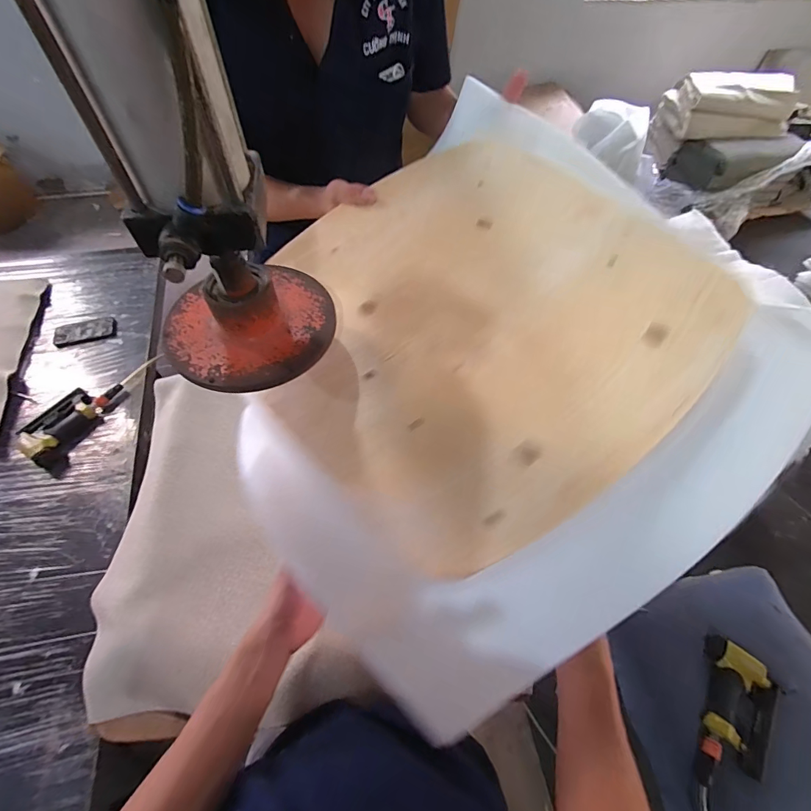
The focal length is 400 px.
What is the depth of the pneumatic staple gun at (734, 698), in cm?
76.8
